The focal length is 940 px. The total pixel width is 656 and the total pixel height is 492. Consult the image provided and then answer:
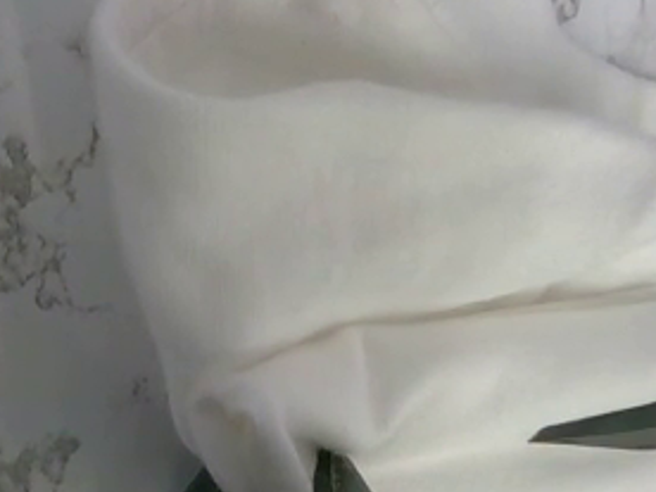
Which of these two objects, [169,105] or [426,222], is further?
[426,222]

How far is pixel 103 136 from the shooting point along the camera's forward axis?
12.0 centimetres

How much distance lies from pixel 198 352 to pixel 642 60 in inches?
3.97

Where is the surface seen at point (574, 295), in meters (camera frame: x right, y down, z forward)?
(0.042, 0.009, 0.161)

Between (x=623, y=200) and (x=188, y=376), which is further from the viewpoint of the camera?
(x=623, y=200)

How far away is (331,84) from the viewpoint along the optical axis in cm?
13.2

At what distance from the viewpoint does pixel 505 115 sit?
0.471 feet

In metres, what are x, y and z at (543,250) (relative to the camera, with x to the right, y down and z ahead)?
(0.035, 0.001, 0.153)

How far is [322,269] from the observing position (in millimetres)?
136

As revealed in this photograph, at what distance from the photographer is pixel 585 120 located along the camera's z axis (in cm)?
15.1

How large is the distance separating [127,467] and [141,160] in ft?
0.155

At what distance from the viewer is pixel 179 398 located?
0.133 m

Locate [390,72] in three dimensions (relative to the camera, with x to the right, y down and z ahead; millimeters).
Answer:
(9, -25, 140)

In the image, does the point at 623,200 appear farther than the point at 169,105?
Yes

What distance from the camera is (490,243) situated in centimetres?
14.8

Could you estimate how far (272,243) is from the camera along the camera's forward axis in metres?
0.132

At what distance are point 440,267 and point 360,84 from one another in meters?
0.031

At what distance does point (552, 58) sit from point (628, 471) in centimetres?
7.4

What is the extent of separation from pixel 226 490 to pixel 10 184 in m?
0.048

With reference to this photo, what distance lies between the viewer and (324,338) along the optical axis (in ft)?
0.452
